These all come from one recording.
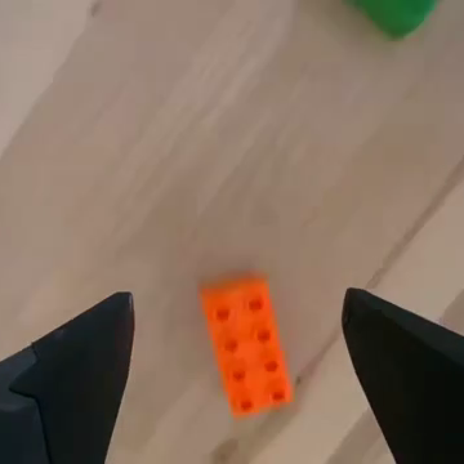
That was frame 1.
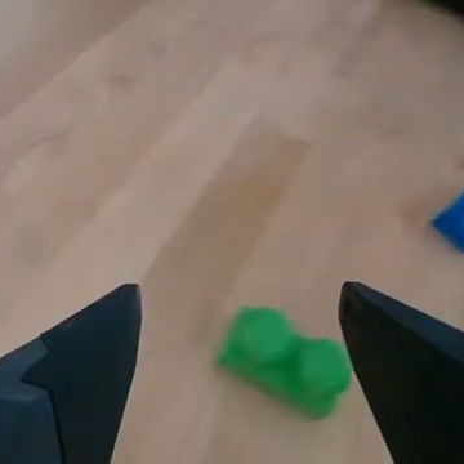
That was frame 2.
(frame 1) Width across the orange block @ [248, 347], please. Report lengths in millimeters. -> 32 mm
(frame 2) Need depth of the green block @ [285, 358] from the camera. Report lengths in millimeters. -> 205 mm
